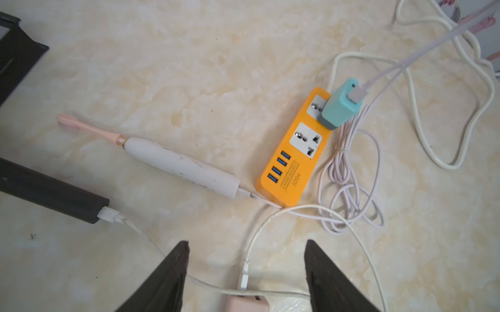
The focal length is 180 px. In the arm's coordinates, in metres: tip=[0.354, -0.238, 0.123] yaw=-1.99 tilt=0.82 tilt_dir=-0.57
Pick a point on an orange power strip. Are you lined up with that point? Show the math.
Orange power strip: pixel (294, 150)
Going straight down, the gripper lands at: (231, 233)
Gap right in the image ≈ 0.071 m
Gap up in the image ≈ 0.087 m
Image right, in the arm's axes = (cos(yaw), sin(yaw)) = (cos(-1.99), sin(-1.99)) = (-0.407, -0.913)
Image up, in the arm's axes = (-sin(yaw), cos(yaw)) = (0.913, -0.407)
Move = gap right × image right + gap up × image up = 0.071 × (-0.407, -0.913) + 0.087 × (0.913, -0.407) = (0.051, -0.100) m
New position = tip + move = (0.354, -0.238) + (0.051, -0.100) = (0.405, -0.338) m
Length of the move = √(0.051² + (-0.100)²) = 0.112 m
Lined up (within 0.02 m)? 0.112 ≥ 0.02, so no
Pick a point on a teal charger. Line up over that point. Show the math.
Teal charger: pixel (341, 104)
Going straight down, the gripper lands at: (231, 233)
Gap right in the image ≈ 0.108 m
Gap up in the image ≈ 0.124 m
Image right, in the arm's axes = (cos(yaw), sin(yaw)) = (cos(-1.99), sin(-1.99)) = (-0.407, -0.913)
Image up, in the arm's axes = (-sin(yaw), cos(yaw)) = (0.913, -0.407)
Move = gap right × image right + gap up × image up = 0.108 × (-0.407, -0.913) + 0.124 × (0.913, -0.407) = (0.069, -0.149) m
New position = tip + move = (0.354, -0.238) + (0.069, -0.149) = (0.423, -0.387) m
Length of the move = √(0.069² + (-0.149)²) = 0.164 m
Already lined up (within 0.02 m)? 0.164 ≥ 0.02, so no
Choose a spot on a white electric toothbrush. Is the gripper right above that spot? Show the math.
White electric toothbrush: pixel (181, 167)
Going straight down, the gripper lands at: (231, 233)
Gap right in the image ≈ -0.059 m
Gap up in the image ≈ 0.064 m
Image right, in the arm's axes = (cos(yaw), sin(yaw)) = (cos(-1.99), sin(-1.99)) = (-0.407, -0.913)
Image up, in the arm's axes = (-sin(yaw), cos(yaw)) = (0.913, -0.407)
Move = gap right × image right + gap up × image up = -0.059 × (-0.407, -0.913) + 0.064 × (0.913, -0.407) = (0.082, 0.028) m
New position = tip + move = (0.354, -0.238) + (0.082, 0.028) = (0.436, -0.210) m
Length of the move = √(0.082² + 0.028²) = 0.087 m
Lined up (within 0.02 m)? 0.087 ≥ 0.02, so no
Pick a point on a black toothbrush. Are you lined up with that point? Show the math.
Black toothbrush: pixel (51, 193)
Going straight down, the gripper lands at: (231, 233)
Gap right in the image ≈ -0.174 m
Gap up in the image ≈ 0.036 m
Image right, in the arm's axes = (cos(yaw), sin(yaw)) = (cos(-1.99), sin(-1.99)) = (-0.407, -0.913)
Image up, in the arm's axes = (-sin(yaw), cos(yaw)) = (0.913, -0.407)
Move = gap right × image right + gap up × image up = -0.174 × (-0.407, -0.913) + 0.036 × (0.913, -0.407) = (0.104, 0.144) m
New position = tip + move = (0.354, -0.238) + (0.104, 0.144) = (0.458, -0.094) m
Length of the move = √(0.104² + 0.144²) = 0.178 m
Lined up (within 0.02 m)? 0.178 ≥ 0.02, so no
